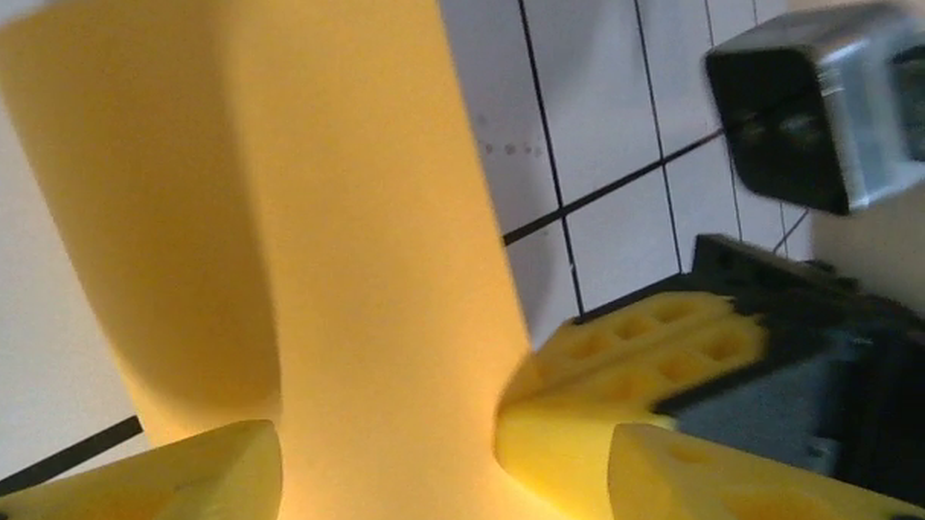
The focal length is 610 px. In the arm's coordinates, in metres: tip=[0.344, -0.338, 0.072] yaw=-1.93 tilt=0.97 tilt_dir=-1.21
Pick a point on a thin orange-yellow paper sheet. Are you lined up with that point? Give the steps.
Thin orange-yellow paper sheet: pixel (246, 136)
Going straight down, the gripper lands at: (321, 423)
Error right in the image ≈ -0.020 m
Error up in the image ≈ 0.052 m
Image right, in the arm's axes = (cos(yaw), sin(yaw)) = (cos(-1.93), sin(-1.93)) = (-0.352, -0.936)
Image up, in the arm's axes = (-sin(yaw), cos(yaw)) = (0.936, -0.352)
Move = error right × image right + error up × image up = -0.020 × (-0.352, -0.936) + 0.052 × (0.936, -0.352) = (0.056, 0.000) m
Target = tip + move = (0.344, -0.338) + (0.056, 0.000) = (0.400, -0.338) m
Length of the move = √(0.056² + 0.000²) = 0.056 m
Lined up (within 0.02 m)? 0.056 ≥ 0.02, so no
